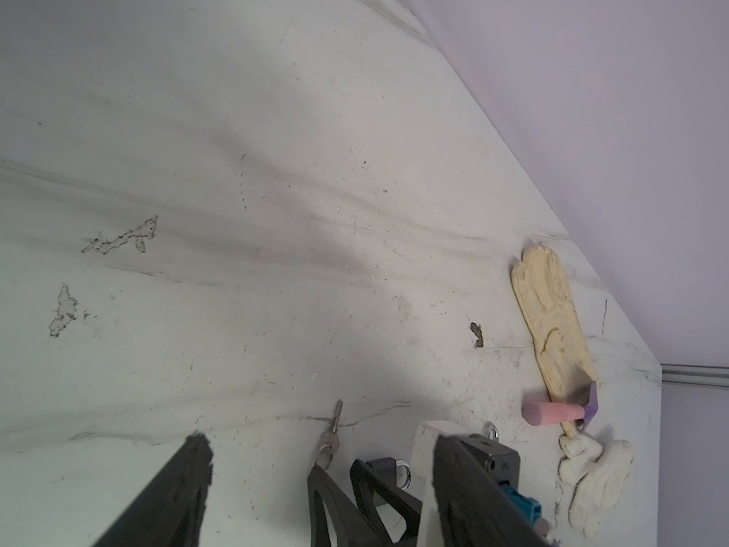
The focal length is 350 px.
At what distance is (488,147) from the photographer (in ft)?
1.652

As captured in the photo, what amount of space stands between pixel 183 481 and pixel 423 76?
0.461 metres

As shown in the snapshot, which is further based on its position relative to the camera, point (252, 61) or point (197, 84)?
point (252, 61)

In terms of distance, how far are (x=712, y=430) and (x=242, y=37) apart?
101.3 cm

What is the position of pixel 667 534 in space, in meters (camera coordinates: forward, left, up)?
(0.712, -0.541, -0.440)

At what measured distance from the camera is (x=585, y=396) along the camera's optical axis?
55.5 centimetres

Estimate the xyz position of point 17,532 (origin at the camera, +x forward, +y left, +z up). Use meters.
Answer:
(0.167, 0.182, -0.127)

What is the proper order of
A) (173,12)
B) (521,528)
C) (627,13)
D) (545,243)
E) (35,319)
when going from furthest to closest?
(545,243)
(627,13)
(173,12)
(35,319)
(521,528)

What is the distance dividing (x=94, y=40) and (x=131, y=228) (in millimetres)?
123

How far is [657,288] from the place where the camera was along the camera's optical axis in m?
0.679

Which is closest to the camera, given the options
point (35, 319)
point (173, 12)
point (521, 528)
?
point (521, 528)

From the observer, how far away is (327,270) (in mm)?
309

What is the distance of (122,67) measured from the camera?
0.220m

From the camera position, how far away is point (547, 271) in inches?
20.89

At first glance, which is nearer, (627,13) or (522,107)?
(627,13)

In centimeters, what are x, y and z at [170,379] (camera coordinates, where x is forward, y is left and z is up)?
(22.0, 12.9, -6.5)

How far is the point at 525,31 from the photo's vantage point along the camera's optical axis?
438 mm

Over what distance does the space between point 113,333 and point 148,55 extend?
7.32 inches

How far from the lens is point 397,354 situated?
1.150 feet

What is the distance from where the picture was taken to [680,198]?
535 mm

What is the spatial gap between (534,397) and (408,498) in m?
0.301

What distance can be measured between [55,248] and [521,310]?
19.93 inches

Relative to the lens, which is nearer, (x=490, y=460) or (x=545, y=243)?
(x=490, y=460)
